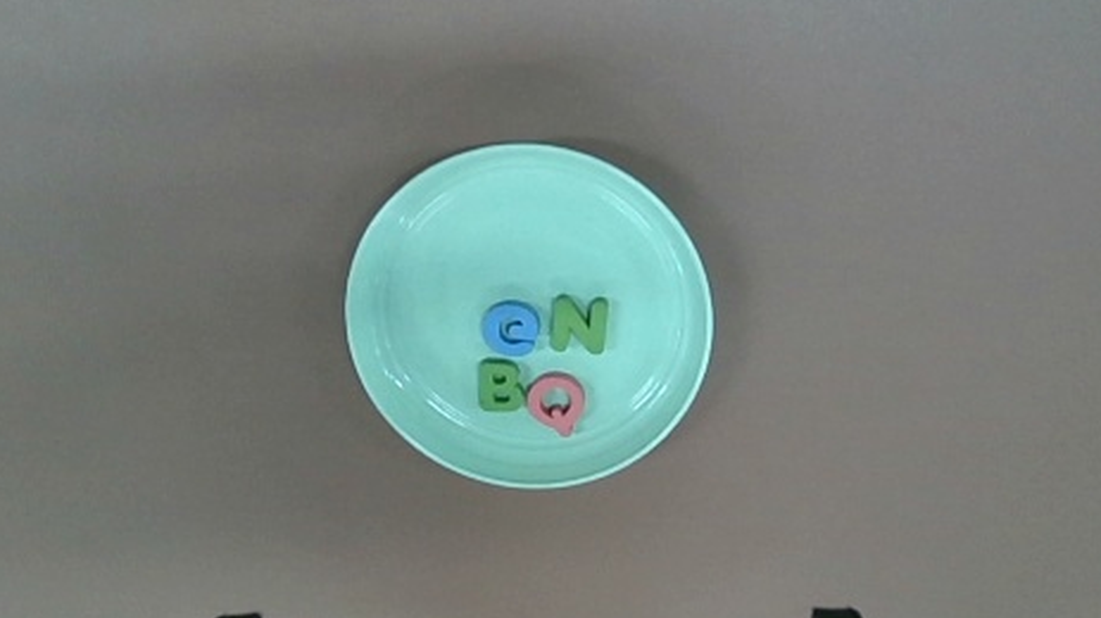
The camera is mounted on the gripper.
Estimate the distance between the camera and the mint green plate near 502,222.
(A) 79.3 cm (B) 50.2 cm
B
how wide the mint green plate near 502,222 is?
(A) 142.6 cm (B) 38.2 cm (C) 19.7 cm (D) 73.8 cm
C
